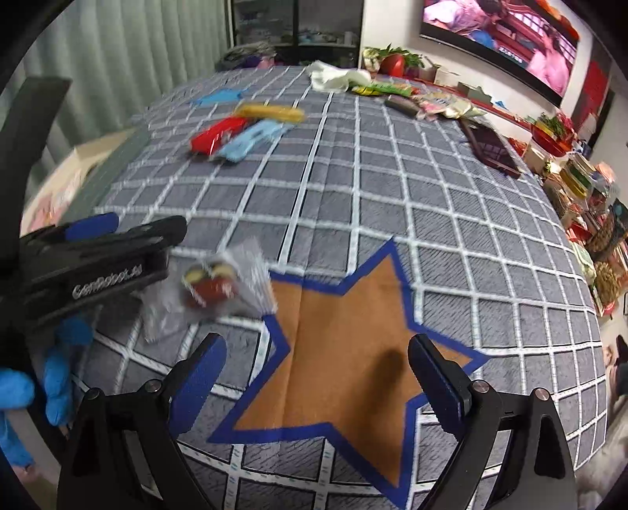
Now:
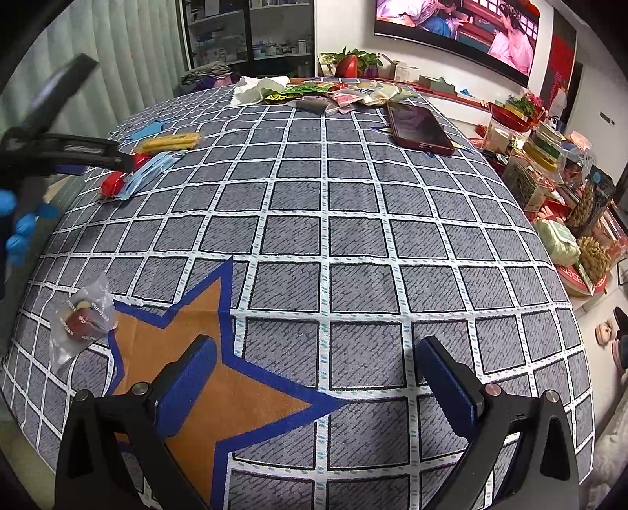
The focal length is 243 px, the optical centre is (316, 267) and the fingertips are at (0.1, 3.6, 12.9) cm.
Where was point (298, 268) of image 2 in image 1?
[447, 255]
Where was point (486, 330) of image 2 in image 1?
[552, 316]
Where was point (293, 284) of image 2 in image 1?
[447, 267]
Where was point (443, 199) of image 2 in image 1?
[520, 217]
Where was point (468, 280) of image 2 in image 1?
[541, 280]
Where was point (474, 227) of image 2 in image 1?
[540, 242]
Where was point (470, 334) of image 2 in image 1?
[545, 317]
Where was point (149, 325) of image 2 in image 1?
[321, 294]
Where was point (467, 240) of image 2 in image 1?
[537, 252]
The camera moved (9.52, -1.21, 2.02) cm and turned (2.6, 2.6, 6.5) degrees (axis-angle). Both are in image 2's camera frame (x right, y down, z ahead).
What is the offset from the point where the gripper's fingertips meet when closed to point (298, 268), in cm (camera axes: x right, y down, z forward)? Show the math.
In image 1: (447, 255)
Lens distortion: too large to triangulate
Estimated depth ≈ 13.8 cm
Right of the camera = (x - centre x) × depth / focal length = (298 - 316) × 13.8 / 243 = -1.0 cm
Down from the camera = (y - centre y) × depth / focal length = (268 - 267) × 13.8 / 243 = 0.1 cm
From the fingertips = (right, down, depth) - fingertips = (-1.0, 0.1, 13.8) - (0.1, 3.6, 12.9) = (-1.1, -3.5, 0.9) cm
Between the fingers? no
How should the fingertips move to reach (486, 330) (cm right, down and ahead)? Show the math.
In image 1: (552, 316)
Lens distortion: too large to triangulate
Estimated depth ≈ 11.2 cm
Right of the camera ≈ 9.9 cm
Down from the camera ≈ 3.7 cm
From the fingertips = (right, down, depth) - fingertips = (9.9, 3.7, 11.2) - (0.1, 3.6, 12.9) = (9.8, 0.1, -1.7) cm
Between the fingers? no
